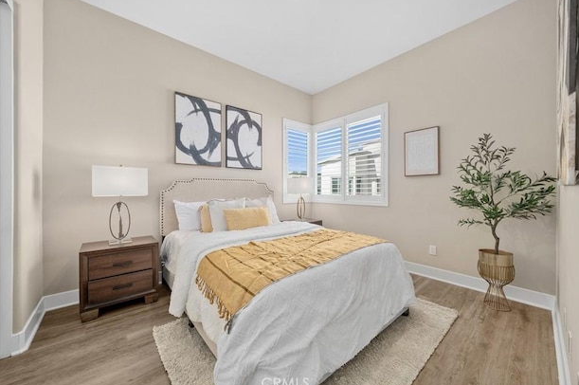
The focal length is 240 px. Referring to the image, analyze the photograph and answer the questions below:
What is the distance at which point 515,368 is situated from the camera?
1.62 m

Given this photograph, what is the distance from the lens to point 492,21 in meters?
2.69

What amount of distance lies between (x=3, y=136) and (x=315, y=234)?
261cm

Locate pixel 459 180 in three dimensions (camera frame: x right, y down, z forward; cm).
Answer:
(208, -15, 294)

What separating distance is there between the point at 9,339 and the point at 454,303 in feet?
12.4

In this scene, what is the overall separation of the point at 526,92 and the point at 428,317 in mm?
2516

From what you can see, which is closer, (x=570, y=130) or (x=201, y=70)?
(x=570, y=130)

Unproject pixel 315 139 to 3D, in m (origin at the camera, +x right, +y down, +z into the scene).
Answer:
(0.52, -1.07, 4.81)

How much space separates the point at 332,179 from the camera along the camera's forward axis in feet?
14.8

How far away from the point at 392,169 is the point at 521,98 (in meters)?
1.53

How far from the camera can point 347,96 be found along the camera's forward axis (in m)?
4.20

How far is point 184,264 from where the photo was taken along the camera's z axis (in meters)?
2.00

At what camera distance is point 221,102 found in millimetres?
3530

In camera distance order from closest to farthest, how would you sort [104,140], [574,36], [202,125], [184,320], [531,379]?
[574,36]
[531,379]
[184,320]
[104,140]
[202,125]

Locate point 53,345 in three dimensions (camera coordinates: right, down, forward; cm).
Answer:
(-179, 116, 180)

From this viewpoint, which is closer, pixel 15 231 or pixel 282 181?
pixel 15 231

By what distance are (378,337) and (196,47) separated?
13.1 feet

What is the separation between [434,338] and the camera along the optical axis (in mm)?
1909

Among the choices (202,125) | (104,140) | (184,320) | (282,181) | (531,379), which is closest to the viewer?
(531,379)

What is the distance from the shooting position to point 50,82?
7.57ft

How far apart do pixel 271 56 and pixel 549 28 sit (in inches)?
121

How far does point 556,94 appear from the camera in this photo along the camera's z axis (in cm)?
227

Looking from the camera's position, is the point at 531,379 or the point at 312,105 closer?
the point at 531,379
